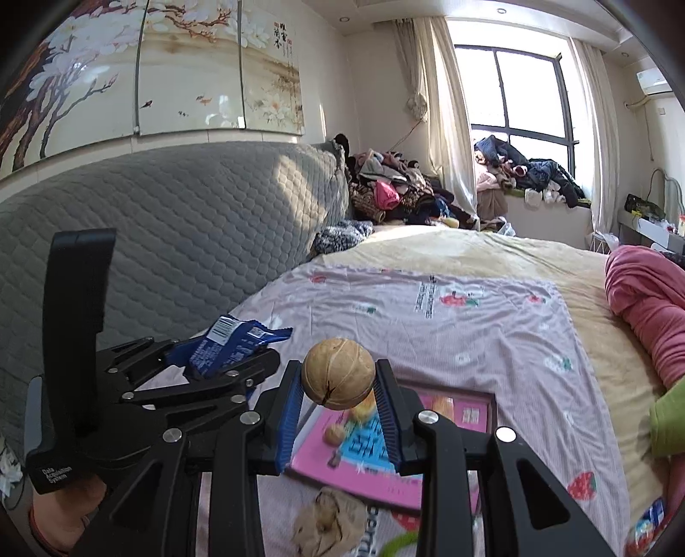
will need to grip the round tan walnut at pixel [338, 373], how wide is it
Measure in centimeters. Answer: Close to 3.2cm.
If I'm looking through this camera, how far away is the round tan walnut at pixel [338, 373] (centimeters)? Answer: Depth: 10.3cm.
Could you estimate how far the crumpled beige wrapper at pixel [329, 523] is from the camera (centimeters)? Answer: Maybe 23.5cm.
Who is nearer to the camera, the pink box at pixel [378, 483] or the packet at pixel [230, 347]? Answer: The packet sits closer.
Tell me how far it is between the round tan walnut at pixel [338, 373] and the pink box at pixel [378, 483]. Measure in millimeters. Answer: The distance is about 315mm.
